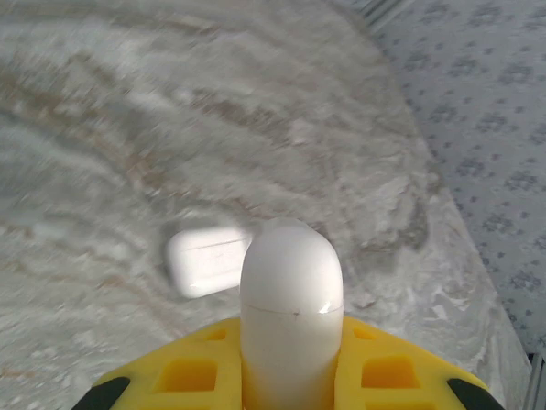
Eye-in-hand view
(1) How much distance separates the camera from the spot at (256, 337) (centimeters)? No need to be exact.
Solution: The spot at (256, 337) sits about 7 centimeters away.
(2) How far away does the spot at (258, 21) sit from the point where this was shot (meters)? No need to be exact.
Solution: Maybe 0.43 meters.
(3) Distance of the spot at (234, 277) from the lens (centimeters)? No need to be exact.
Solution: Roughly 25 centimeters.
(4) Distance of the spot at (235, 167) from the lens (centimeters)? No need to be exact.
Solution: 31 centimeters from the camera.
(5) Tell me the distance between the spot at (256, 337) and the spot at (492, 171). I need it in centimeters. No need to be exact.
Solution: The distance is about 72 centimeters.
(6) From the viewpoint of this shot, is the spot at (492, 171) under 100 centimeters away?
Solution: yes
